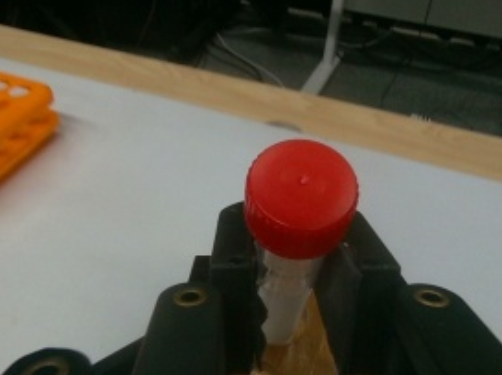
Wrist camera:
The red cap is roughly 2.2 cm across.
